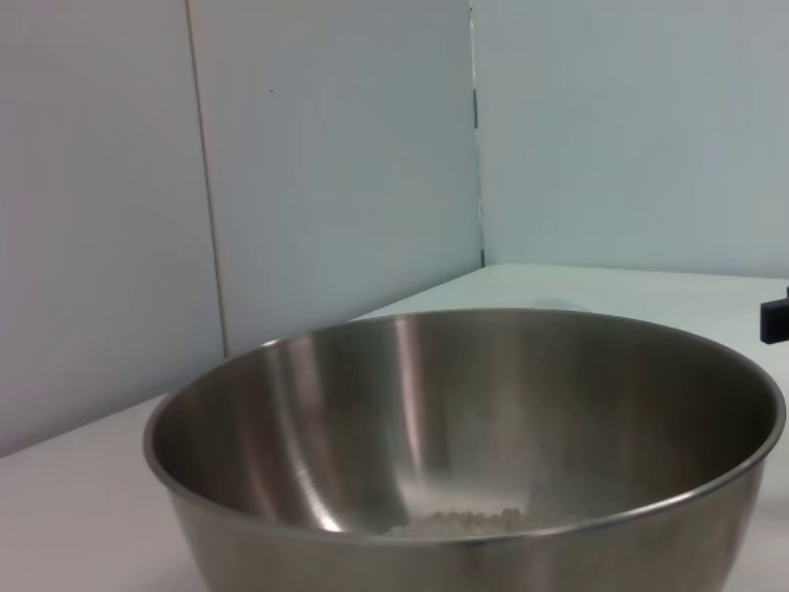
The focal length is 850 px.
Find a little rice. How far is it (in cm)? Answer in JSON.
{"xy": [459, 524], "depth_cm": 38.5}
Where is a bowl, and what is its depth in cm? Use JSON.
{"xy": [419, 399], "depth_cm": 40.8}
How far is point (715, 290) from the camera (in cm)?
80.5
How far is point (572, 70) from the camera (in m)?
0.92
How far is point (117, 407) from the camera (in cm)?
58.7
